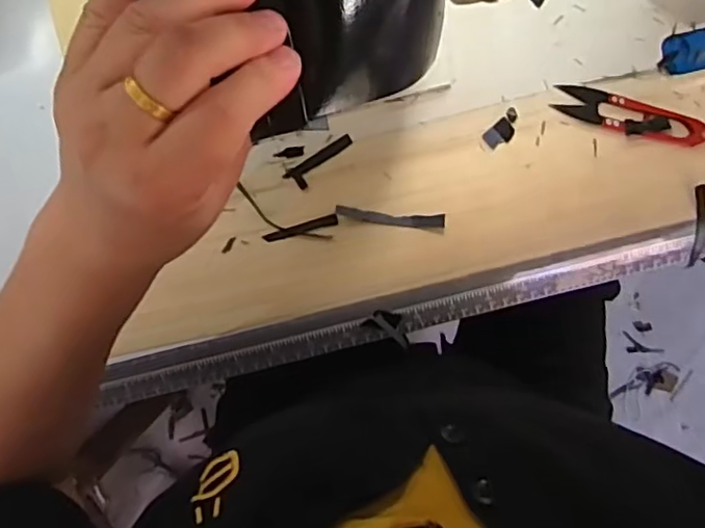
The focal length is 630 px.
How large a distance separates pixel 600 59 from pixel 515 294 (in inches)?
6.68

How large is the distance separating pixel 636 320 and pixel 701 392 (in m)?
0.17

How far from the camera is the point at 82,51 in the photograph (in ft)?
0.72

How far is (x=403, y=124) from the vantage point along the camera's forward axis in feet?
1.39

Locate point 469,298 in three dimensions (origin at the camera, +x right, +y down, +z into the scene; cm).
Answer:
(8.1, 2.4, 43.5)

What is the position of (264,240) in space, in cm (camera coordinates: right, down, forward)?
(-6.0, -1.6, 42.4)

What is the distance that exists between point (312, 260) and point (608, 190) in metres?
0.21

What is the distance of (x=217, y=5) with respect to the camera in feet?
0.72

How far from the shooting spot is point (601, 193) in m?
0.43

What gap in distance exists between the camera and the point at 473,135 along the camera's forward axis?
0.43 m

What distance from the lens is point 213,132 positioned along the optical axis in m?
0.21

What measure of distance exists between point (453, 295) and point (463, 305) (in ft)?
0.03

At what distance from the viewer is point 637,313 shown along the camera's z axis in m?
1.19

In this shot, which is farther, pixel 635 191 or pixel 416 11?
pixel 635 191

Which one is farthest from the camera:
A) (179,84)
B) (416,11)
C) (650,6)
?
(650,6)

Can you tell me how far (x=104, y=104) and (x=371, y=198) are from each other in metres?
0.24

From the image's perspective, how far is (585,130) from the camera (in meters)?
0.43

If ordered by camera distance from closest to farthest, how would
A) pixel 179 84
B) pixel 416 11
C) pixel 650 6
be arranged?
pixel 179 84
pixel 416 11
pixel 650 6

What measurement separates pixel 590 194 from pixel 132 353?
326mm

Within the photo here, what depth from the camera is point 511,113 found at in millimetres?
425

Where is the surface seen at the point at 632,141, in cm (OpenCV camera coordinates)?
(19.0, -8.3, 42.4)

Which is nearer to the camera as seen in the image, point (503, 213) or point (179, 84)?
point (179, 84)

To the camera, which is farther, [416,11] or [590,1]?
[590,1]
